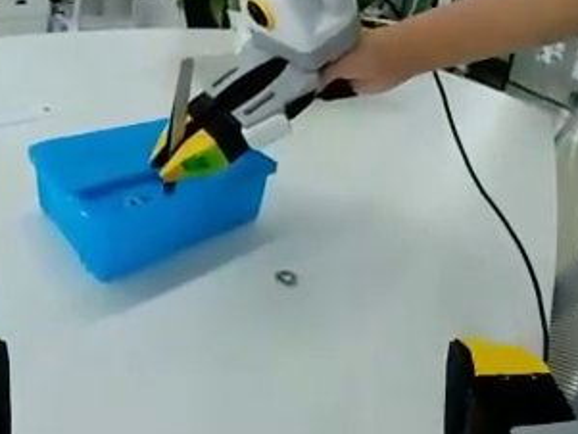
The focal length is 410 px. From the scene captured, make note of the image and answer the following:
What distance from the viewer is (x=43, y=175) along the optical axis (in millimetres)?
247

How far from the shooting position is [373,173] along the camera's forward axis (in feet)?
1.603

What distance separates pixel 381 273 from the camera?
12.69 inches

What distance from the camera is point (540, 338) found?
0.930 ft

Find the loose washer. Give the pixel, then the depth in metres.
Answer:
[289, 273], 0.300 metres

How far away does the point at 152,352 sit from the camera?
21.1 centimetres

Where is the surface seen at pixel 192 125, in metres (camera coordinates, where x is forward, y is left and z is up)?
(0.285, 0.070, 0.066)

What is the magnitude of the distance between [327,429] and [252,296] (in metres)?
0.106

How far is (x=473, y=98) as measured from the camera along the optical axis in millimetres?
1200

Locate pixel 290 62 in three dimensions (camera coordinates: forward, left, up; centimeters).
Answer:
(27.7, -0.3, 11.0)

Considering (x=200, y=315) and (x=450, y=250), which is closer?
(x=200, y=315)

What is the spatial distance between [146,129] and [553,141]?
1.150 metres

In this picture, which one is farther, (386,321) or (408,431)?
(386,321)

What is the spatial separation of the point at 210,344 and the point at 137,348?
4.2cm

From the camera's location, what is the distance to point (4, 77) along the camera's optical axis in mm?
515

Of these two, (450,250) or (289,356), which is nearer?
(289,356)

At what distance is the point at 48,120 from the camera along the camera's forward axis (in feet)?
1.386

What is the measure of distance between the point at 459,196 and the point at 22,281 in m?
0.481

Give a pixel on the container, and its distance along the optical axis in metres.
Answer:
(123, 229), 0.229 metres
